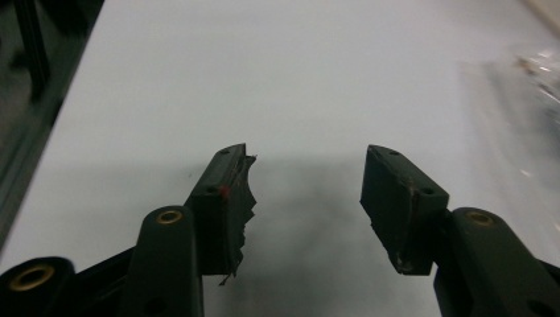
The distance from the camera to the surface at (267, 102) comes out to 159 millimeters.
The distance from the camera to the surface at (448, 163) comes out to 141 millimeters.
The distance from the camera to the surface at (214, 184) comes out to 75 millimeters.
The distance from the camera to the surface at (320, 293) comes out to 111 millimeters.
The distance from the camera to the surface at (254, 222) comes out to 125 millimeters.
